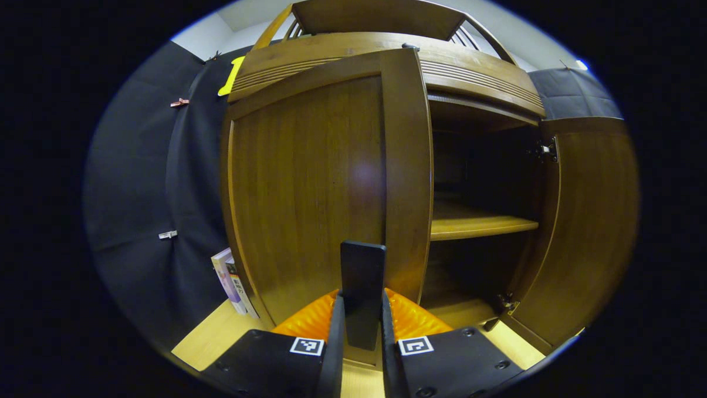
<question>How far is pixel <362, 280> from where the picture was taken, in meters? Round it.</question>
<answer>0.11 meters</answer>
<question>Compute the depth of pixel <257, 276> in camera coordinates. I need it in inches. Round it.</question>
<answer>10 inches</answer>
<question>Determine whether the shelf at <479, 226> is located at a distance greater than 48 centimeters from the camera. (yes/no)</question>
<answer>no</answer>
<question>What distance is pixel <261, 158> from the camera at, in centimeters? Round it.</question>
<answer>20 centimeters</answer>
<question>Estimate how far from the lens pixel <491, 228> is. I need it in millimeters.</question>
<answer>230 millimeters</answer>
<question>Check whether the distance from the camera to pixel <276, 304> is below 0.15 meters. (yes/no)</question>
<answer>no</answer>
